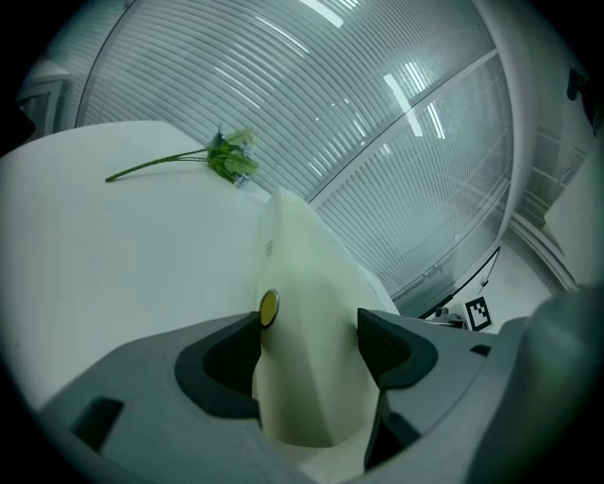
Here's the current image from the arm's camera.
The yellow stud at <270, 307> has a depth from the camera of 4.2 inches.
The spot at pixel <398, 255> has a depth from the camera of 28.9 inches.
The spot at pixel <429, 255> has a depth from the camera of 31.8 inches.
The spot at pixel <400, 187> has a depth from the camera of 19.5 inches.
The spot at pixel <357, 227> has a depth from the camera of 22.9 inches.
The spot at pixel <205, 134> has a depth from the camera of 11.5 inches.
